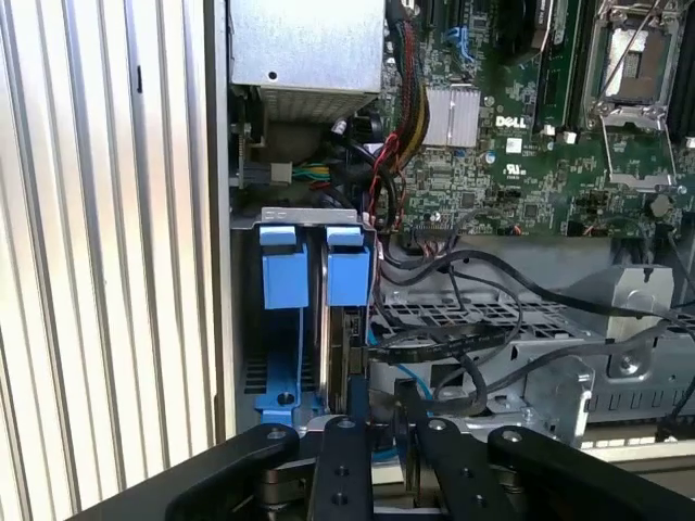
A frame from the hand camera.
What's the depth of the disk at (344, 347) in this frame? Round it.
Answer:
around 22 centimetres
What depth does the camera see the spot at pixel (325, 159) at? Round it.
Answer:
around 31 centimetres
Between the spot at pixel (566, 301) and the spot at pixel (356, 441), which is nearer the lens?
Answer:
the spot at pixel (356, 441)
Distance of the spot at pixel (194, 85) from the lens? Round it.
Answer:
around 32 centimetres
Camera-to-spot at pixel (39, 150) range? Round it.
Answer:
around 31 centimetres
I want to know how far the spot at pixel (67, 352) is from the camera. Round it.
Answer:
around 34 centimetres
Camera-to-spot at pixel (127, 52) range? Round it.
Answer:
around 31 centimetres
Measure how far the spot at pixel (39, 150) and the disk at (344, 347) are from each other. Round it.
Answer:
around 27 centimetres
